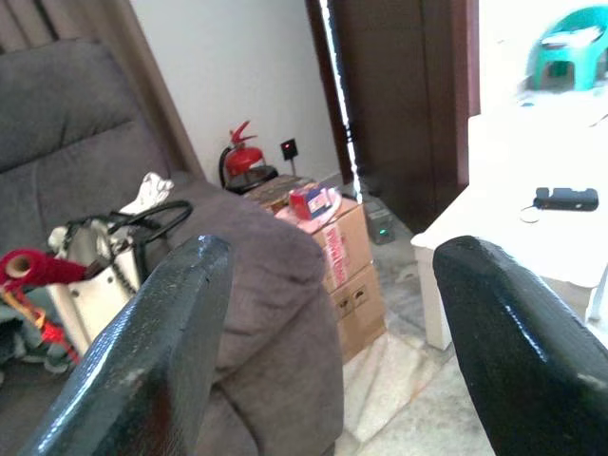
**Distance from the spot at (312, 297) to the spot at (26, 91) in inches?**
Best guess: 31.0 inches.

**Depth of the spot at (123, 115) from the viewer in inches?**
Roughly 36.9 inches.

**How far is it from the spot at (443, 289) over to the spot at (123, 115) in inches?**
Around 39.9 inches.

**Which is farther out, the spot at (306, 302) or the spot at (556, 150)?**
The spot at (556, 150) is the more distant one.

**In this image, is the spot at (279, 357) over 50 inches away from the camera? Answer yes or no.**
No

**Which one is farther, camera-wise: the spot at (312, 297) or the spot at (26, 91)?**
I'd go with the spot at (26, 91).

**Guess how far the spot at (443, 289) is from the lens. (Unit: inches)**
I'd estimate 3.9 inches.

